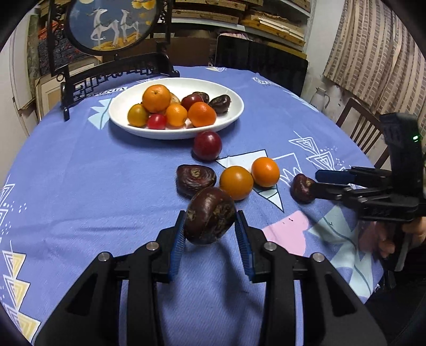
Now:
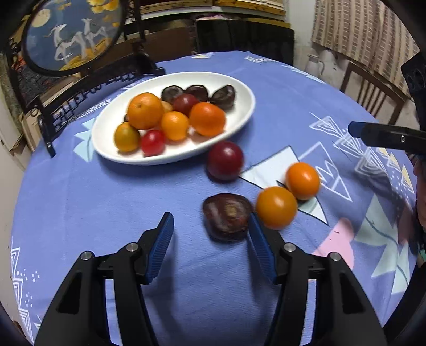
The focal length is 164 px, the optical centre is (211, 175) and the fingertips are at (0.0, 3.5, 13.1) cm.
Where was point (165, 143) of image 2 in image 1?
[166, 126]
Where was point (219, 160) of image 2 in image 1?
[202, 142]
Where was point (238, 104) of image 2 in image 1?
[230, 110]
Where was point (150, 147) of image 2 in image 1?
[154, 126]
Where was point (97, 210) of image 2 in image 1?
[97, 164]
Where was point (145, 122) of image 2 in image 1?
[156, 106]
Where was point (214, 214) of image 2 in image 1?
[184, 172]
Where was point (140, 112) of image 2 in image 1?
[154, 97]
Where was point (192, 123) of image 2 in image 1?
[189, 116]
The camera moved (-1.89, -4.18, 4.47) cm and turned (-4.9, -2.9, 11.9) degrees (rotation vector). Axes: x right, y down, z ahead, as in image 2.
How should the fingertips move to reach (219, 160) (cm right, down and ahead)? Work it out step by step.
In image 1: (202, 142)
Lens distortion: small
With the camera's turn undone = (202, 142) rotated by (4.9, 2.9, -11.9) degrees = (202, 129)
Disparity in y = 129 - 160 = -31 px
Pixels from centre = 129 - 175 = -46 px
Depth = (focal length × move down - pixels from centre × move ahead) / disparity = (164 × (-4.18) - (-46) × 4.47) / (-31) = (-685.52 - (-205.62)) / (-31) = -479.9 / (-31) = 15.5 cm
Right of the camera = (x - centre x) × depth / focal length = (219 - 211) × 15.5 / 164 = 0.8 cm
Down from the camera = (y - centre y) × depth / focal length = (160 - 175) × 15.5 / 164 = -1.4 cm
Offset = (right, down, depth) - fingertips = (0.8, -1.4, 15.5) - (0.0, 3.5, 13.1) = (0.8, -4.9, 2.4) cm
Would the fingertips close on that exact spot? no
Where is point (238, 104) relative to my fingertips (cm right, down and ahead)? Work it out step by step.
In image 1: (230, 110)
Lens distortion: small
With the camera's turn undone = (230, 110) rotated by (4.9, 2.9, -11.9) degrees = (223, 89)
Disparity in x = 223 - 238 = -15 px
Pixels from centre = 223 - 211 = 12 px
Depth = (focal length × move right - pixels from centre × move ahead) / disparity = (164 × (-1.89) - 12 × 4.47) / (-15) = (-309.96 - 53.64) / (-15) = -363.6 / (-15) = 24.2 cm
Right of the camera ≈ 4.5 cm
Down from the camera ≈ -11.4 cm
Offset = (right, down, depth) - fingertips = (4.5, -11.4, 24.2) - (0.0, 3.5, 13.1) = (4.5, -14.9, 11.1) cm
Would the fingertips close on that exact spot? no
